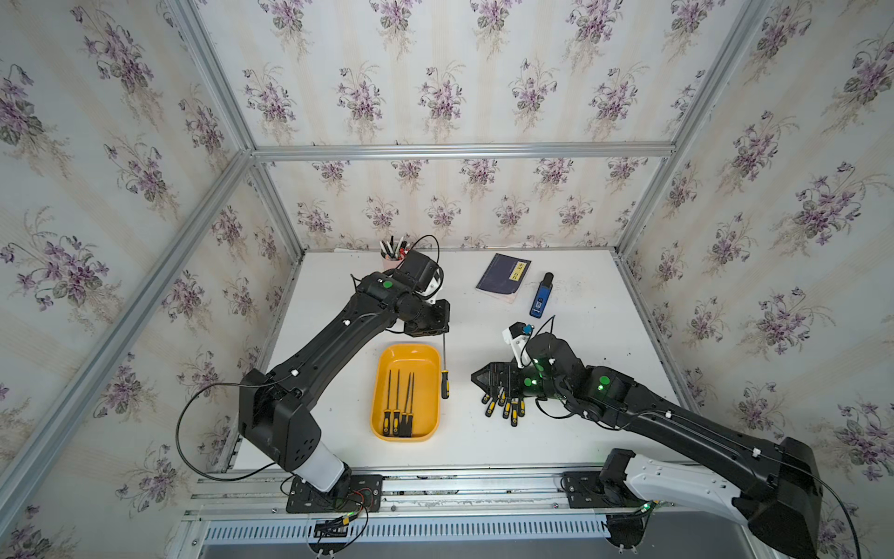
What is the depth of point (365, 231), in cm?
119.9
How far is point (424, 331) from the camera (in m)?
0.698
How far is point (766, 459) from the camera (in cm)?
42.1
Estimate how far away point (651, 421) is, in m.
0.486
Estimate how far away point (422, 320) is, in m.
0.669
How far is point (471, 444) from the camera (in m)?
0.826
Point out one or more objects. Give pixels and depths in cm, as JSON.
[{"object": "blue black handheld device", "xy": [537, 309], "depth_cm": 103.5}, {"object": "aluminium front rail frame", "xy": [473, 516], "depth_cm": 72.7}, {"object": "dark blue notebook", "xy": [502, 281], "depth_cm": 112.4}]
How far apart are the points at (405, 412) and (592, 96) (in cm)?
94.7
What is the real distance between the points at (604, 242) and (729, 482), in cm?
93.9
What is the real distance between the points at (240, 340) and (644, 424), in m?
0.973
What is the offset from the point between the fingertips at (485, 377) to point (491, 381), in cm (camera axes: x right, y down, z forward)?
0.1, -2.1, -9.9
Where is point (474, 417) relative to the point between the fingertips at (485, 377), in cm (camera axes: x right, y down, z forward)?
-1.7, 13.2, 11.5
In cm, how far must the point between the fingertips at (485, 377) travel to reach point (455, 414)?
18.9
